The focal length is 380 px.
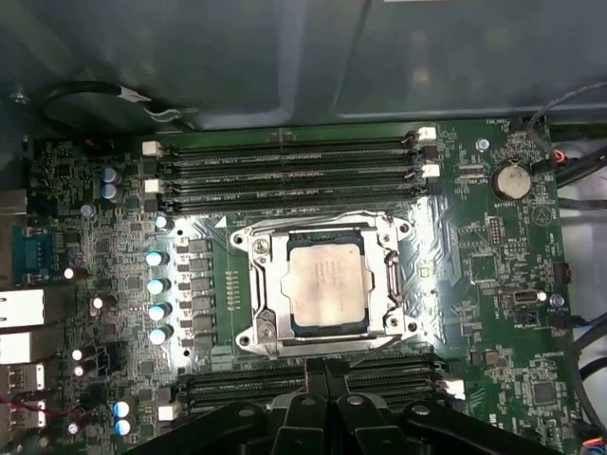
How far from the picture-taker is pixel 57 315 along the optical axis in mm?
186

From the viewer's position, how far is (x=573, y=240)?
0.24 meters

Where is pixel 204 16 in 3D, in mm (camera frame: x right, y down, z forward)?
(-32, -71, 124)

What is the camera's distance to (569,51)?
6.14 inches

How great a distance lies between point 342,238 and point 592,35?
0.14 meters

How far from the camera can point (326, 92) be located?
0.18 meters

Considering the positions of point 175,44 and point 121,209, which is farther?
point 121,209

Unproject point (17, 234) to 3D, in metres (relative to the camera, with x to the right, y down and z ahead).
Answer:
(-0.148, 0.001, 0.194)

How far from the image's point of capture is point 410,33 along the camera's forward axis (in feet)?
0.45

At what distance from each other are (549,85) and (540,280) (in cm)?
10.8

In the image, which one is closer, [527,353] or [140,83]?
[140,83]

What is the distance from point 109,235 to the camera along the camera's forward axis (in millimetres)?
207

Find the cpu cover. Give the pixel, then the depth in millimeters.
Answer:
(261, 283), 205 millimeters

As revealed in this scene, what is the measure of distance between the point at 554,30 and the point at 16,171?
0.25 meters

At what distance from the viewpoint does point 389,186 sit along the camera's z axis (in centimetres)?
21.6

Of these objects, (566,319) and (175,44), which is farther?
(566,319)

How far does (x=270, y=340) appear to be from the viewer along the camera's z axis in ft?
0.67

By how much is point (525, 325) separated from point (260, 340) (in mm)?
153
